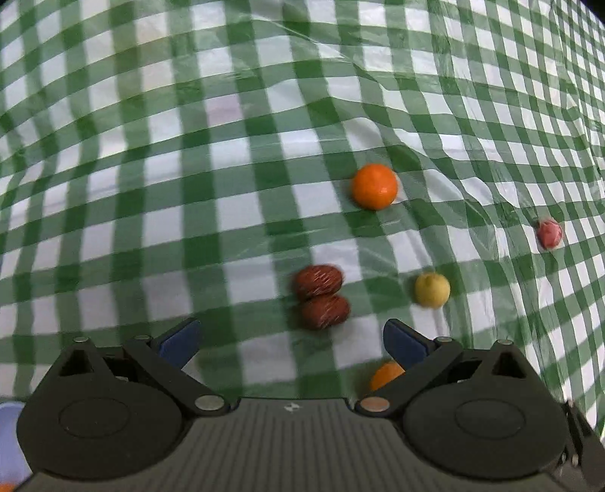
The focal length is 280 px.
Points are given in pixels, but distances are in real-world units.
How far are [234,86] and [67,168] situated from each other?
19.4 centimetres

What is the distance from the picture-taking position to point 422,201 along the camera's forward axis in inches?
8.42

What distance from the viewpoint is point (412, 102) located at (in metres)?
0.255

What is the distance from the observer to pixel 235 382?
0.156 meters

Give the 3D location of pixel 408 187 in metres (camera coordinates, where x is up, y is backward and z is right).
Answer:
(0.054, -0.218, 0.095)

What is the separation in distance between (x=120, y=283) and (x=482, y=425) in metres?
0.214

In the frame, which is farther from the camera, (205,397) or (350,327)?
(350,327)

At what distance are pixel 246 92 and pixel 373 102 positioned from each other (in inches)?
4.87

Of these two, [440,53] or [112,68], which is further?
[440,53]

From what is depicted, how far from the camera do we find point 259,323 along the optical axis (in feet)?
0.569

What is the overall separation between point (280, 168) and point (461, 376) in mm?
194

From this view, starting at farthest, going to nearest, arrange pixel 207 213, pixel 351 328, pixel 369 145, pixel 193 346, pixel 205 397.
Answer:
pixel 369 145 > pixel 207 213 > pixel 351 328 > pixel 193 346 > pixel 205 397

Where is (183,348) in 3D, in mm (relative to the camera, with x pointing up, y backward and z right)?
(-42, -111, -48)

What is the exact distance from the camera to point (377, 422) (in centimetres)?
5.2

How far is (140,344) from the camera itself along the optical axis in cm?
8.4

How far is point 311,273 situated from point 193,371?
0.098 metres

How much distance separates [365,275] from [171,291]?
0.134 meters

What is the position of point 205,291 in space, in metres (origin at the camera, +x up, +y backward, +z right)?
(-0.026, -0.179, -0.059)

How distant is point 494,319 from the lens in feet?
0.586

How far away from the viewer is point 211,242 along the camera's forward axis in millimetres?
193

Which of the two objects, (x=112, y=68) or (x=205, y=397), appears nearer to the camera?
(x=205, y=397)

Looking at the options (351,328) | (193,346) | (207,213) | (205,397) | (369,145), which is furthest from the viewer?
(369,145)

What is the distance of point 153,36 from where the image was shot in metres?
0.192
